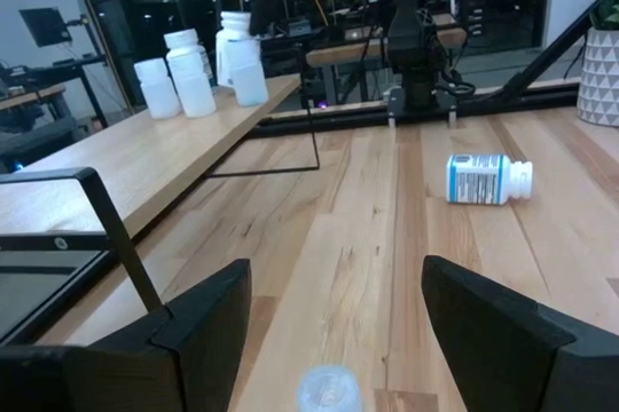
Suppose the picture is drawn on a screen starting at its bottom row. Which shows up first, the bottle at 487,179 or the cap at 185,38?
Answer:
The bottle.
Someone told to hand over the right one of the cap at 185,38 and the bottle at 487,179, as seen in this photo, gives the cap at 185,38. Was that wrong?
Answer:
Yes.
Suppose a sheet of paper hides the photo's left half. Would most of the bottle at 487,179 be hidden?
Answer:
No.
